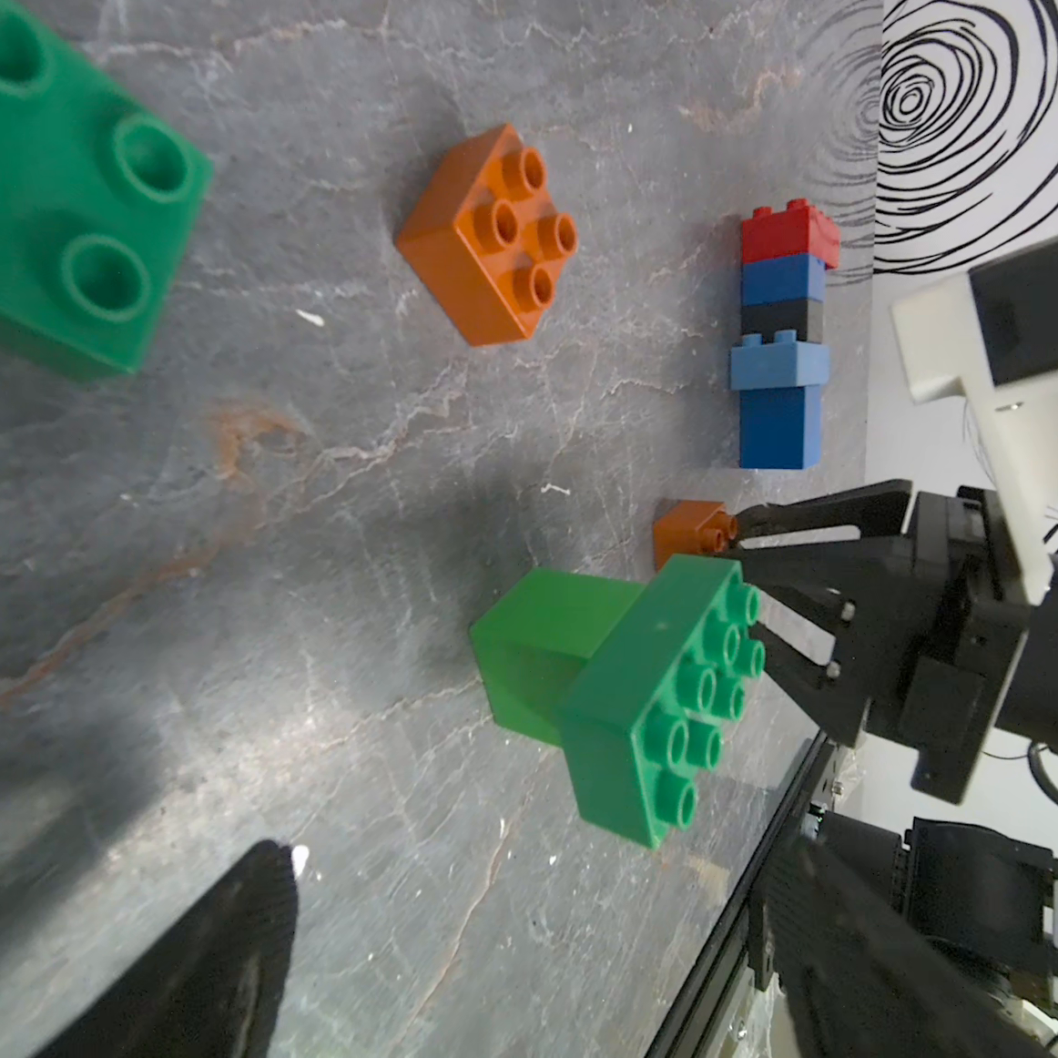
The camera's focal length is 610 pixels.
[request] Estimate the top orange-brown brick near [490, 240]'s real width, not how big it looks in the image. Measure in inches. Leave out the unit.
[reply] 1.4
[request] What's the distance from my viewpoint to the top orange-brown brick near [490, 240], in inches? Leave out the unit.
[reply] 5.1
